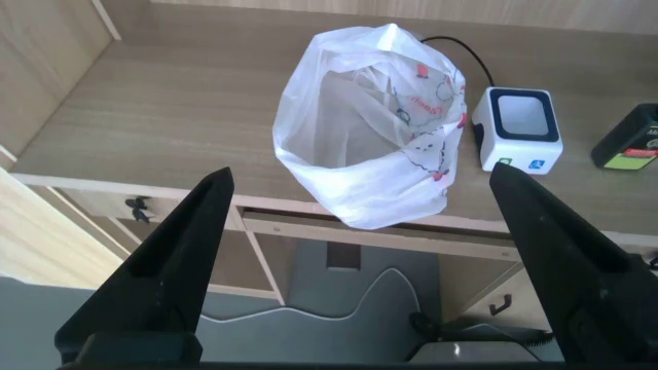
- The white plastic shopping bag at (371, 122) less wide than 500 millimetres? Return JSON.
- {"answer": true}
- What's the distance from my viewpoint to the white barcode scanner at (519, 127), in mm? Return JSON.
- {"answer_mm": 469}
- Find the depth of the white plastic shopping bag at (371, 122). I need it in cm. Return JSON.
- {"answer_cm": 53.4}
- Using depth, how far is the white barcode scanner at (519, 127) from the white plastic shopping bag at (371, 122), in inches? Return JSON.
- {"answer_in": 8.2}
